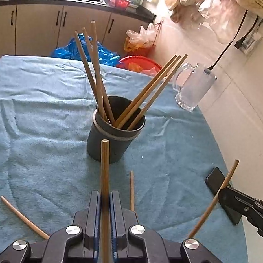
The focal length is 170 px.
Operator: what is distance of the blue cloth located at [28, 143] to the camera
Reply in plain English.
Robot: That's 0.277 metres.
Operator: Tell me which of the point at [92, 222] and the dark cup located at [115, 138] sits nearer to the lens. Reply in plain English.
Robot: The point at [92, 222], it seems.
Operator: Work out whether the point at [131, 53] or the point at [60, 200] is the more distant one. Reply in plain English.
Robot: The point at [131, 53], it's more distant.
